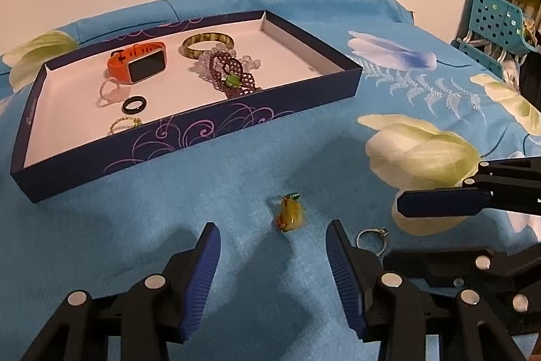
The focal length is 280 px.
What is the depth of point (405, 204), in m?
0.156
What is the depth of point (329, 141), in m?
0.208
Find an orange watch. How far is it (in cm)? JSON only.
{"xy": [133, 63], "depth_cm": 23.0}
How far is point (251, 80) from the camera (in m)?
0.249
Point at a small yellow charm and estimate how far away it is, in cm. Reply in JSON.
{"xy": [290, 217], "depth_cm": 14.8}
